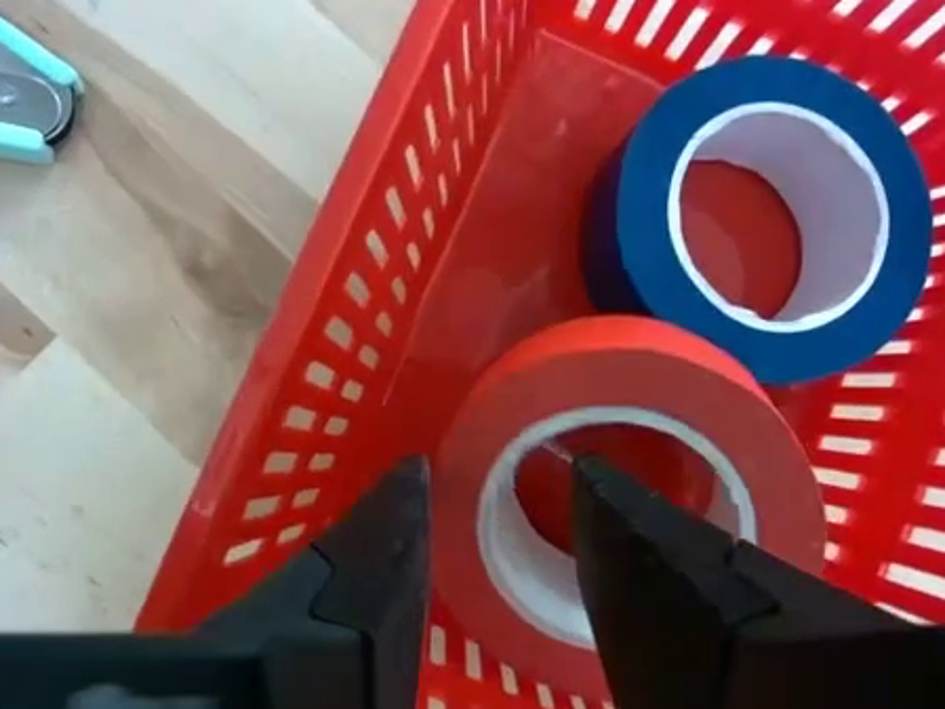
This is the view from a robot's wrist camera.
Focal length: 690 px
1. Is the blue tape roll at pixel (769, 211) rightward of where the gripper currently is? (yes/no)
Yes.
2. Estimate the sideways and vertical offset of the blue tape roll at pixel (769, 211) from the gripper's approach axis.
Shift 5.8 cm right and 3.8 cm up.
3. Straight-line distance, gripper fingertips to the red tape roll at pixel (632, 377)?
2.6 cm away.
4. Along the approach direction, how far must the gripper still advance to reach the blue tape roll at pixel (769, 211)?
That'd be 5.5 cm.
